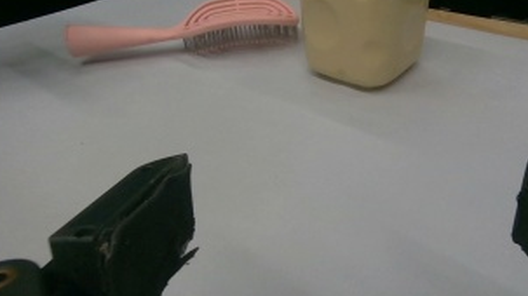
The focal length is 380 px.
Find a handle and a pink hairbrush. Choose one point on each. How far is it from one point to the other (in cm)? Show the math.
Handle: pixel (91, 39), depth ≈ 35.3 cm
Pink hairbrush: pixel (237, 20), depth ≈ 35.8 cm
Gap in the image plane ≈ 13.8 cm
Depth gap = 35.8 − 35.3 = 0.5 cm
Straight-line distance = √(gap in the image plane² + depth gap²) = √(13.8² + 0.5²) = 13.8 cm
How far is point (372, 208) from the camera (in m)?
0.206
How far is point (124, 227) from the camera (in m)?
0.065
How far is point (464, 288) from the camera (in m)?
0.166
